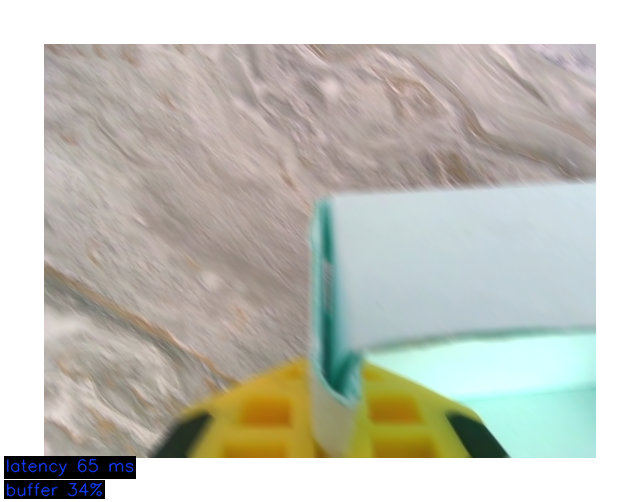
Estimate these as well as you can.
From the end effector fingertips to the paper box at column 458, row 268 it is 2.1 in.
